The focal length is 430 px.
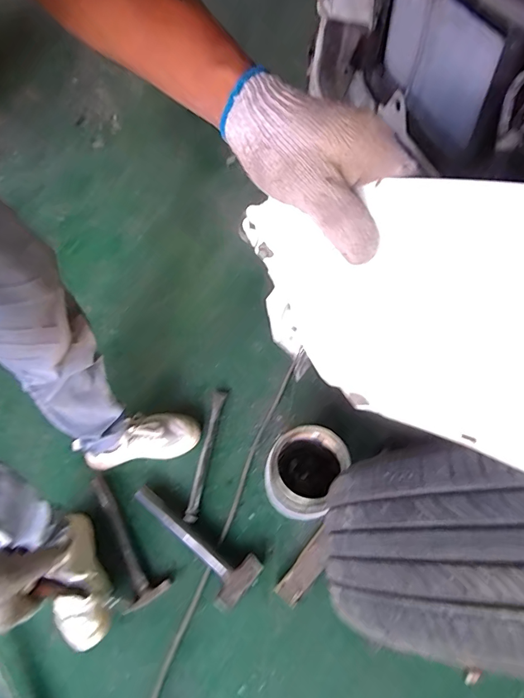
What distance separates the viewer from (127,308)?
127.4cm

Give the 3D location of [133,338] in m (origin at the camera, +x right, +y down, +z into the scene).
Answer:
(-0.363, -0.029, 1.204)

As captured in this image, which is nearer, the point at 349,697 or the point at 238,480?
the point at 349,697

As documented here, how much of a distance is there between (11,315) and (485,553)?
0.640m

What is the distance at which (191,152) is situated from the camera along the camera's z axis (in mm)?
1657

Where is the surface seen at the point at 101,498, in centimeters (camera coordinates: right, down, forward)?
(-37.4, 35.0, 100.1)

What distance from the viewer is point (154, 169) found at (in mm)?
1638

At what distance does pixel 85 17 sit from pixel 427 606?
57.2 centimetres

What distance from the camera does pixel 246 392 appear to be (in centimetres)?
111.4

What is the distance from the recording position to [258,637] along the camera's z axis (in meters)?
0.836

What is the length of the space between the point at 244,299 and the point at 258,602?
0.846 metres

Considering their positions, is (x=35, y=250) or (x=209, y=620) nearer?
(x=35, y=250)

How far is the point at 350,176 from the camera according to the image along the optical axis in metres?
0.255

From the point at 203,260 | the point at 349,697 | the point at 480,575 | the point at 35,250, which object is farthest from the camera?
the point at 203,260

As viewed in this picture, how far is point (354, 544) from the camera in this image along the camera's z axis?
0.525 metres

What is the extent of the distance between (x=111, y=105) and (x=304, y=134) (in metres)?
1.906

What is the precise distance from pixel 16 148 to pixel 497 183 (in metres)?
1.975

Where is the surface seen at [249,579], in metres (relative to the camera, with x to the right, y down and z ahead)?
(-0.025, 0.468, 0.869)

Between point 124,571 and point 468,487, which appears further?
point 124,571

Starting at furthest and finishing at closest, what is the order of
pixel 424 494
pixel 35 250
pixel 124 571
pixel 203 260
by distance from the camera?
pixel 203 260, pixel 124 571, pixel 35 250, pixel 424 494

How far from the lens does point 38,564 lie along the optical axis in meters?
0.459

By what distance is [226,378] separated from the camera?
1.144 meters

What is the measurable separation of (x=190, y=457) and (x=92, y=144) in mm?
1358
